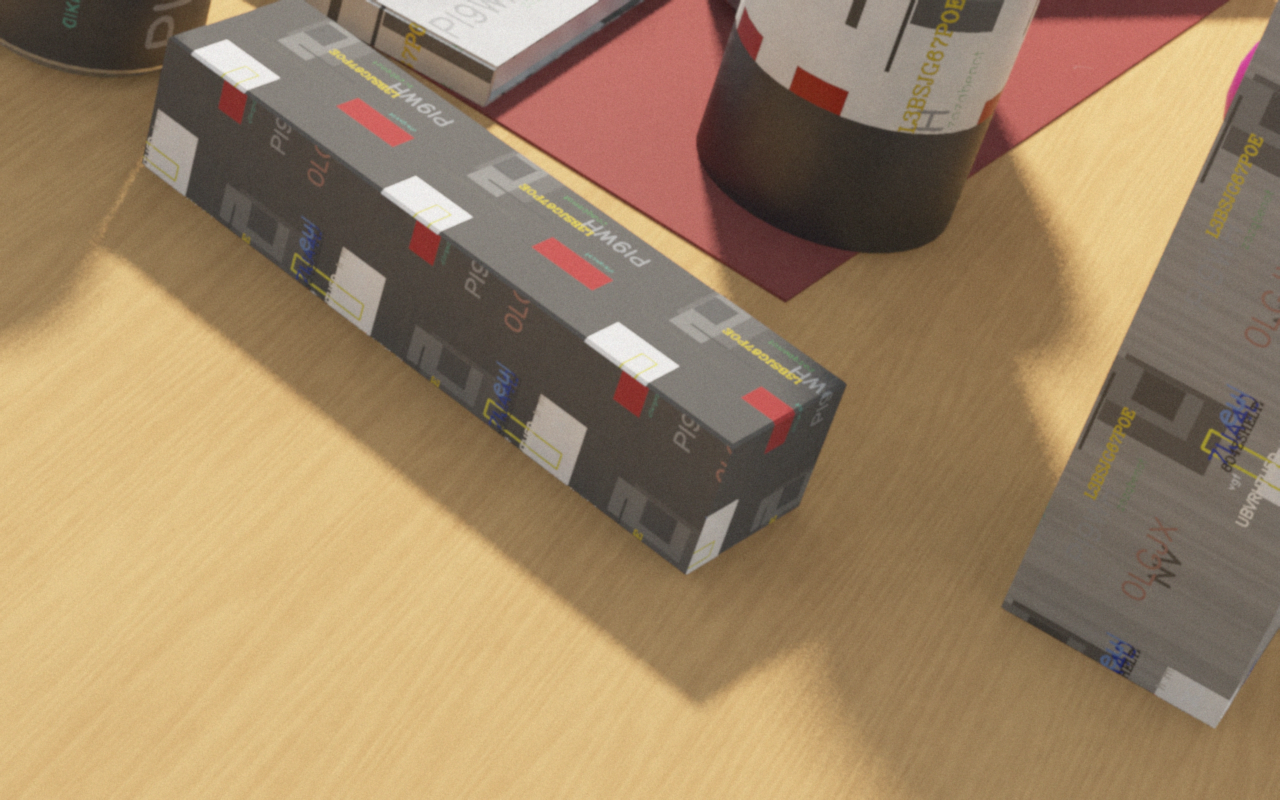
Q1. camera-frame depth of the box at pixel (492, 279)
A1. 714 millimeters

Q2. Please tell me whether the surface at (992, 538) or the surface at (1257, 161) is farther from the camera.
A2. The surface at (992, 538)

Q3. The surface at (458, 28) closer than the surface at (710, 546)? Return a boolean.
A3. False

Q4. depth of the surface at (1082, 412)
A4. 807 millimeters

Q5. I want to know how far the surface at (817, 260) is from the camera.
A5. 829 millimeters

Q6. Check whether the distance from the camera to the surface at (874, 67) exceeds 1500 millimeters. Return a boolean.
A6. False

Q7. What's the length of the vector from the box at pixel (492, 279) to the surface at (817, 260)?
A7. 142 millimeters

